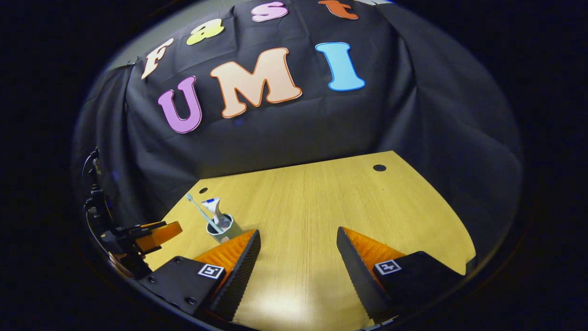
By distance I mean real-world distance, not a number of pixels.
| direct distance the spot at pixel (397, 135)–the spot at pixel (332, 165) | 41.4 centimeters. |
| distance camera to the spot at pixel (332, 165) | 65.4 centimeters. |
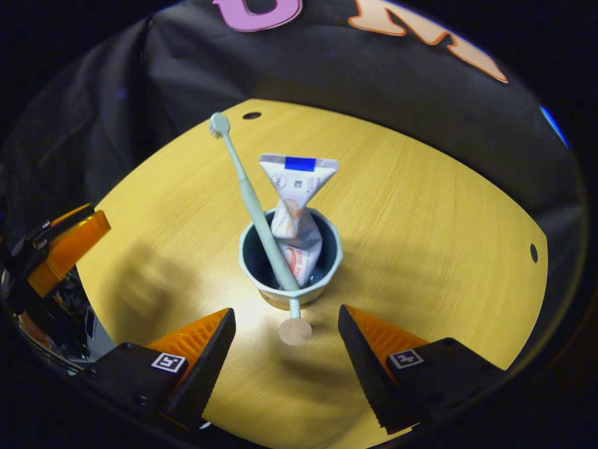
| direct distance the spot at pixel (172, 116)–the spot at pixel (240, 222) | 75.8 centimeters. |
| distance camera to the spot at pixel (342, 102) | 44.7 centimeters. |
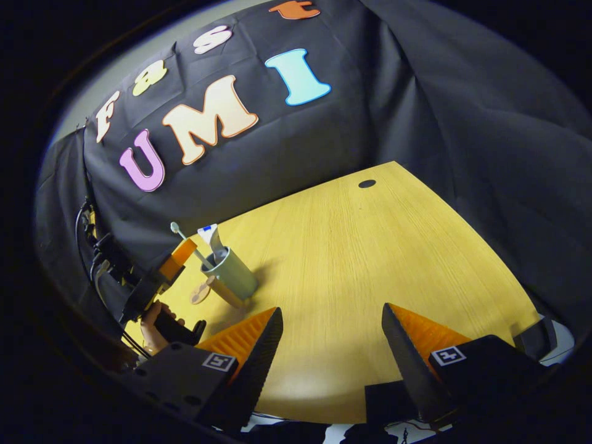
| direct distance the spot at pixel (307, 217)–the spot at pixel (192, 272) | 42.2 centimeters. |
| distance camera to the spot at pixel (307, 217) | 54.3 centimeters. |
